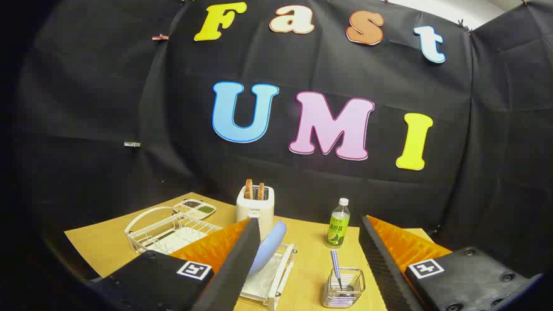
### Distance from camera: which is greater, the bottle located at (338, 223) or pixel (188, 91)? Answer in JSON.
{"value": "pixel (188, 91)"}

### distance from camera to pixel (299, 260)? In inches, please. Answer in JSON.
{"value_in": 21.4}

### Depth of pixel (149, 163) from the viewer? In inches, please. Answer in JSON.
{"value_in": 39.2}

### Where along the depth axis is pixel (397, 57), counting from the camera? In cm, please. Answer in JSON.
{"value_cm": 75.2}

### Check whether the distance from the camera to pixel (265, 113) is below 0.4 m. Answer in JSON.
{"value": false}

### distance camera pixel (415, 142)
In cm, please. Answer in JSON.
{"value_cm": 77.9}

